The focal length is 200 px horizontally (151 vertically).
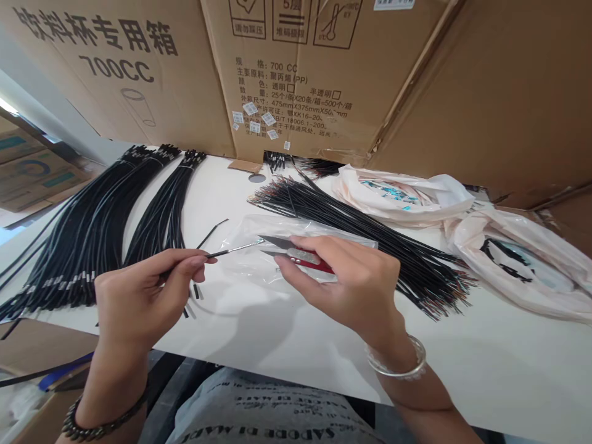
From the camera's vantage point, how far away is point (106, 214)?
0.405 metres

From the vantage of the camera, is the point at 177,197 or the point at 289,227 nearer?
the point at 289,227

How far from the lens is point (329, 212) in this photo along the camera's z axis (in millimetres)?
483

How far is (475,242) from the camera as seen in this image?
450 millimetres

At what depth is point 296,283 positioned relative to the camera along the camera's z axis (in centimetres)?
16.0

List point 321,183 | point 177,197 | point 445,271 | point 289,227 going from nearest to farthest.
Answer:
1. point 289,227
2. point 445,271
3. point 177,197
4. point 321,183

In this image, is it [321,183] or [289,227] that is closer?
[289,227]

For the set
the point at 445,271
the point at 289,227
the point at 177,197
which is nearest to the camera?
the point at 289,227

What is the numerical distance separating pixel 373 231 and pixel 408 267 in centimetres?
11.7

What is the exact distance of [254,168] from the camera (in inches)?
23.04

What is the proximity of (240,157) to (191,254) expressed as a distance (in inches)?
20.81

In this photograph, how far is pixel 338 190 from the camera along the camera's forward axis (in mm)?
533

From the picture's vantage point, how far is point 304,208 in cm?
47.9

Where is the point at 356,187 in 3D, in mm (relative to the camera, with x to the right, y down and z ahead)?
(146, -110, 478)

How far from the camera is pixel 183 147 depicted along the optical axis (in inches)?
23.78

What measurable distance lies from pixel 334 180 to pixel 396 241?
0.286 m

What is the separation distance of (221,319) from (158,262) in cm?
25.9

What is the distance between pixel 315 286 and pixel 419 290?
1.125 ft

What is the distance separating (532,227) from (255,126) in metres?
0.710

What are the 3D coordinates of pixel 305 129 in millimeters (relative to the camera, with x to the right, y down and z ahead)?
(22, -291, 467)

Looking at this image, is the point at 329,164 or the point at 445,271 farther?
the point at 329,164

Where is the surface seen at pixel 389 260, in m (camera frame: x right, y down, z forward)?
(0.075, 0.041, 0.160)

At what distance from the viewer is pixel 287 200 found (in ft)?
1.639
